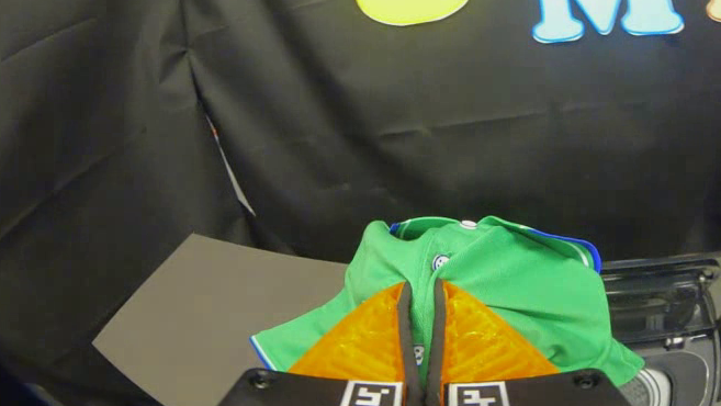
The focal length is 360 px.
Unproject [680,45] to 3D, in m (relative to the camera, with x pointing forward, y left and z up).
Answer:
(0.477, -0.697, 0.373)

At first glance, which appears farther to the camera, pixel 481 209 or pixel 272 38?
pixel 481 209

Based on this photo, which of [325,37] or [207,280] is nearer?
[207,280]

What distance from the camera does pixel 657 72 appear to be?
1.771 ft

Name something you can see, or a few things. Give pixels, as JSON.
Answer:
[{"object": "washing machine", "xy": [674, 349]}, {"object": "green shirt", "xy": [509, 272]}]

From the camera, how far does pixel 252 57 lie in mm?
826

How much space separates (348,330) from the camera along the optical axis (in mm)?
113

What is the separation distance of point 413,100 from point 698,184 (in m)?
0.823

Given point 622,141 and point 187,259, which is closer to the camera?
point 187,259

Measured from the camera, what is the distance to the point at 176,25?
2.545 ft

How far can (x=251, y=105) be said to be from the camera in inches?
35.72

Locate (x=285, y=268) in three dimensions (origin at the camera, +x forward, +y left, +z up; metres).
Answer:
(0.441, 0.095, -0.095)

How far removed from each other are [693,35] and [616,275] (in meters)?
0.706

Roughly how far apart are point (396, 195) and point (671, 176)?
746mm

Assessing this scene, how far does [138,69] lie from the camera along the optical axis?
0.734 meters

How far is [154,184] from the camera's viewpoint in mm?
843

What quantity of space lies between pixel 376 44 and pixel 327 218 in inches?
23.08

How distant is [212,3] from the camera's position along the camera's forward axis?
749 mm
